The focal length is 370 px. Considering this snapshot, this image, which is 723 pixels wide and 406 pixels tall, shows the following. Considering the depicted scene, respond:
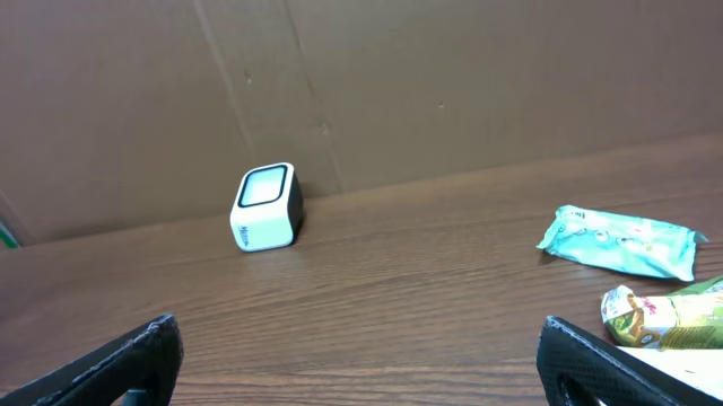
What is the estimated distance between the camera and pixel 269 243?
1.730 ft

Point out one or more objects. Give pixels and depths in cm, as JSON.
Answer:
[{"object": "brown cardboard wall", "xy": [453, 78], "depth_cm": 54.1}, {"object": "green packet", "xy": [662, 316], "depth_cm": 23.9}, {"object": "scanner", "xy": [268, 208], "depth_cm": 51.5}, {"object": "teal packet", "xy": [616, 239], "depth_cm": 33.0}]

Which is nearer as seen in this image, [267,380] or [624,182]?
[267,380]

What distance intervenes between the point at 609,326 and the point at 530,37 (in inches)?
15.71

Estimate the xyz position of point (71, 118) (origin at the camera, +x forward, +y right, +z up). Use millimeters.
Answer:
(675, -533, 154)

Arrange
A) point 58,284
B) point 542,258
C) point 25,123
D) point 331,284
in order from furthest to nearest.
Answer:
point 25,123 > point 58,284 > point 331,284 > point 542,258

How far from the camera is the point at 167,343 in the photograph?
88 millimetres

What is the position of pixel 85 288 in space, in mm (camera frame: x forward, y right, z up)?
(574, -432, -137)

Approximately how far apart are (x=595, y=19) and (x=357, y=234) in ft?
1.402

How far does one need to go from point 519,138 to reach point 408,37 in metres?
0.228

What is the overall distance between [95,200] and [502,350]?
817 mm

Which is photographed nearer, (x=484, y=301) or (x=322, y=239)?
(x=484, y=301)

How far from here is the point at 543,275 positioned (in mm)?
353

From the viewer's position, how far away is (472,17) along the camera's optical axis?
1.643 feet

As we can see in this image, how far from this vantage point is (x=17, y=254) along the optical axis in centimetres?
80.5

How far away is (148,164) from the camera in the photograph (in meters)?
0.694

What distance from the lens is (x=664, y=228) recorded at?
32.9 centimetres

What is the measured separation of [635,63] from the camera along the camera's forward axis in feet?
1.626
